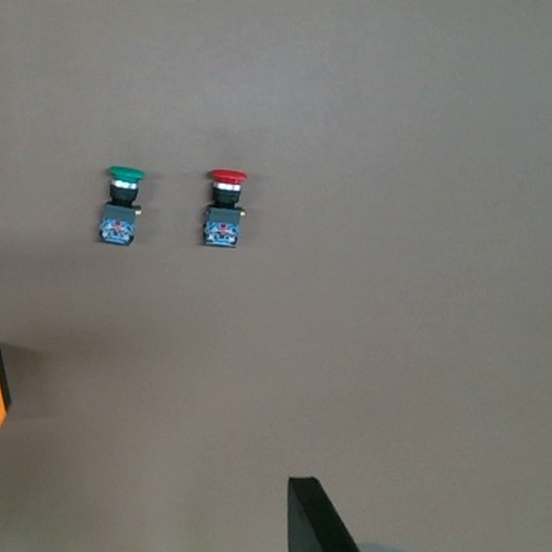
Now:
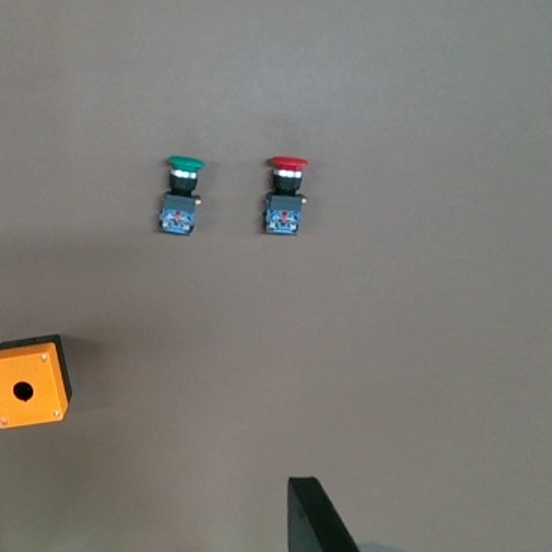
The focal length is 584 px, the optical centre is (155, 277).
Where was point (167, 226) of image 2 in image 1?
[107, 236]
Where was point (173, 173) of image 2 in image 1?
[114, 184]
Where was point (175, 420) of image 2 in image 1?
[114, 430]
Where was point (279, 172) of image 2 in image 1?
[218, 184]
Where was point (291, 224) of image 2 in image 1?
[229, 237]
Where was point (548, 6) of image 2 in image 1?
[476, 33]
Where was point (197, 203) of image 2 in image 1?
[137, 214]
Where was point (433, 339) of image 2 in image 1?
[368, 351]
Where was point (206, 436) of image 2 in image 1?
[146, 447]
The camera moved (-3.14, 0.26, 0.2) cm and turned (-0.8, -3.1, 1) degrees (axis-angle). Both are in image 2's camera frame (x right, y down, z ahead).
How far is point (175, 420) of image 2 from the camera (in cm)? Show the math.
Same point in image 1: (114, 430)
Lens distortion: small
Corrected for the turn = (114, 430) rotated by (0.8, 3.1, -1) degrees = (148, 421)
Shift in x = 148 - 175 = -27 px
Pixels from centre = 148 - 155 = -7 px
Depth = (focal length × move right - pixels from centre × move ahead) / shift = (584 × (-3.14) - (-7) × 0.2) / (-27) = (-1833.76 - (-1.4)) / (-27) = -1832.36 / (-27) = 67.9 cm
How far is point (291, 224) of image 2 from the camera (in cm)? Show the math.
Same point in image 1: (229, 237)
Lens distortion: small
Corrected for the turn = (229, 237) rotated by (0.8, 3.1, -1) degrees = (261, 227)
Shift in x = 261 - 291 = -30 px
Pixels from centre = 261 - 155 = 106 px
Depth = (focal length × move right - pixels from centre × move ahead) / shift = (584 × (-3.14) - 106 × 0.2) / (-30) = (-1833.76 - 21.2) / (-30) = -1854.96 / (-30) = 61.8 cm
